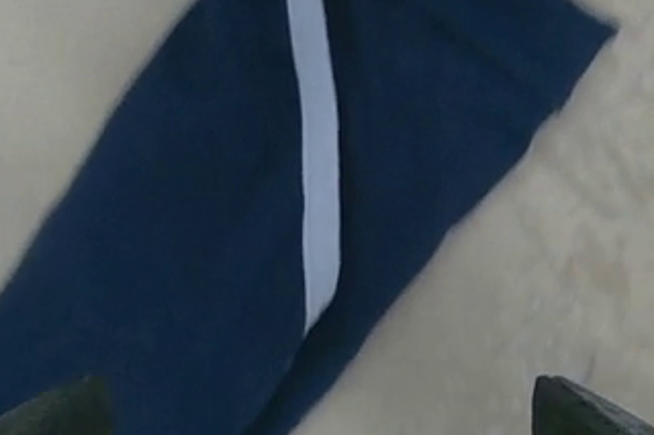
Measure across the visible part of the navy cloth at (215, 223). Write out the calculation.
Real span ≈ 8.8 cm
Edges: (100, 134), (363, 338)
Span in pixels = √((363 − 100)² + (338 − 134)²) = 333 px
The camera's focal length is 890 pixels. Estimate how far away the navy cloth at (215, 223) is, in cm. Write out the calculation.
Depth = focal length × real span ÷ span in pixels = 890 × 8.8 ÷ 333 = 23.5 cm
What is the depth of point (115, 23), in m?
0.225
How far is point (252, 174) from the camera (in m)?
0.230
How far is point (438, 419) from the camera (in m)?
0.247
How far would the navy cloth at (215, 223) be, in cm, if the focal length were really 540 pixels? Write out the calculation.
Depth = focal length × real span ÷ span in pixels = 540 × 8.8 ÷ 333 = 14.3 cm
